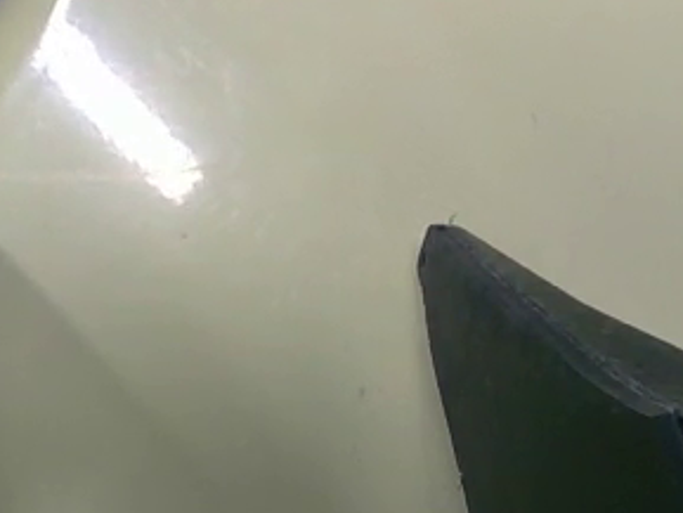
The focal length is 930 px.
Operator: What distance is pixel 298,150 from the camera at?
Robot: about 15.7 centimetres
Operator: depth of pixel 381,91
Robot: about 16.0 centimetres
Operator: Range to pixel 360,372?
Robot: about 15.8 centimetres
Operator: Pixel 535,417 is less than 30 centimetres from camera, true?
Robot: yes
Operator: Estimate the distance between the camera and pixel 310,202.
Robot: about 15.7 centimetres
Operator: Range to pixel 218,114?
Robot: about 15.5 centimetres
Operator: Tell me the distance from the viewpoint to pixel 424,15.
Robot: about 16.2 centimetres
